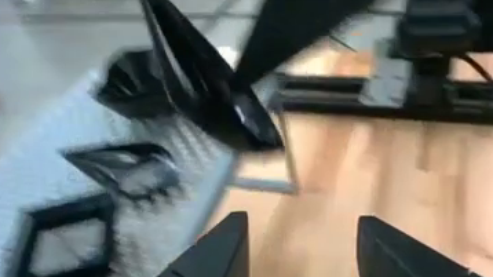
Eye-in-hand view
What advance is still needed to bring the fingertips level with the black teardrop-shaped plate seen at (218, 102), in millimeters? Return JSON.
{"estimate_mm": 85}

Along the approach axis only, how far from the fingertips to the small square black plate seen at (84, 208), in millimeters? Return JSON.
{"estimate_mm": 175}

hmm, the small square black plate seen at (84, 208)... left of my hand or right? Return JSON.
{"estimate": "left"}

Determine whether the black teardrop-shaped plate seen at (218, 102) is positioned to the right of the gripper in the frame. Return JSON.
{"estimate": false}

